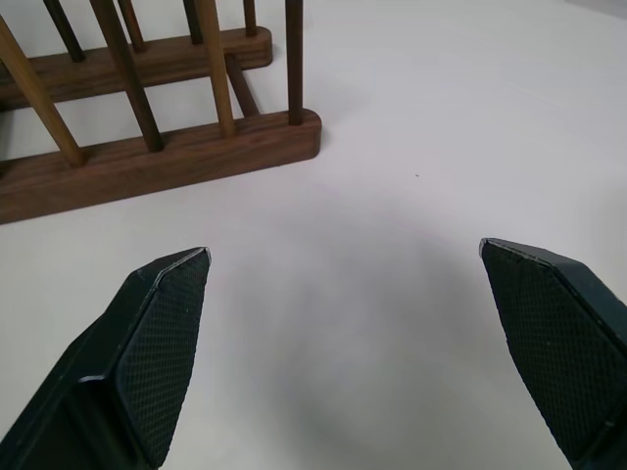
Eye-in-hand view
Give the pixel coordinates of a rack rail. (166, 161)
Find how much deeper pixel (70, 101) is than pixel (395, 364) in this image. 10.3 cm.
